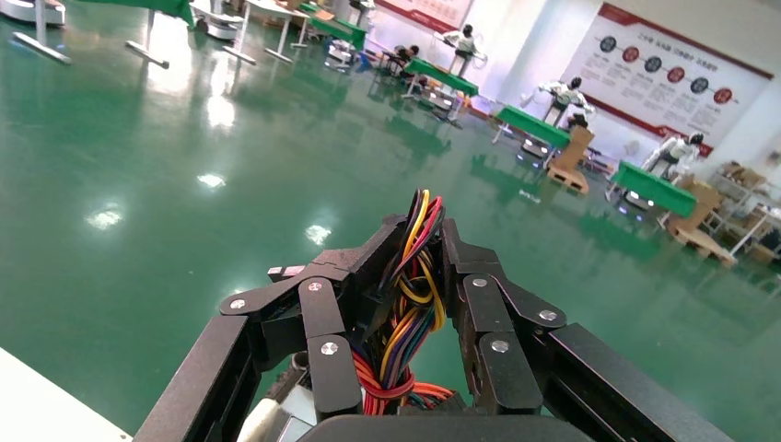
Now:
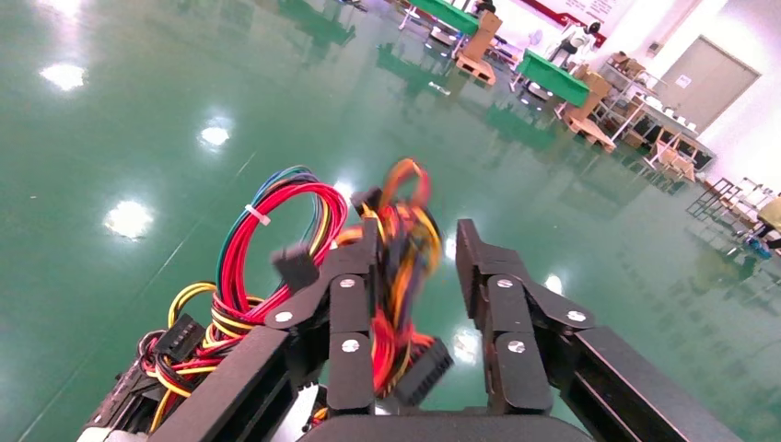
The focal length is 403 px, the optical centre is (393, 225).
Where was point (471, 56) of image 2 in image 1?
[562, 166]
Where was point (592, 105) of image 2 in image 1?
[702, 215]
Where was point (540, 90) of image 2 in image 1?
[639, 200]
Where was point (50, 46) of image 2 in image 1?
[210, 159]
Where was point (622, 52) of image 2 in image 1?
[734, 162]
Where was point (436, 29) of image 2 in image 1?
[527, 142]
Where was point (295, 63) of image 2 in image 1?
[395, 173]
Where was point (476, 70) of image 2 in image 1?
[568, 179]
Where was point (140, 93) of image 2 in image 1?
[271, 195]
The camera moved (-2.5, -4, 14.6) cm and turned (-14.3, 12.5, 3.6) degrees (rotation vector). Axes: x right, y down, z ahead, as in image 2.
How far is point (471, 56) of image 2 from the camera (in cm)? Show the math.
In image 1: (562, 166)
Lens distortion: small
With the camera's turn undone = (562, 166) rotated by (14.3, -12.5, -3.6) degrees = (467, 56)
Parallax in x = 467 - 471 = -4 px, too small to triangulate
Depth by eye ~ 629.1 cm
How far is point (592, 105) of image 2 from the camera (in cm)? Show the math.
In image 1: (702, 215)
Lens distortion: small
With the camera's turn undone = (702, 215) rotated by (14.3, -12.5, -3.6) degrees = (586, 104)
Parallax in x = 586 - 592 = -6 px, too small to triangulate
Depth by eye ~ 648.4 cm
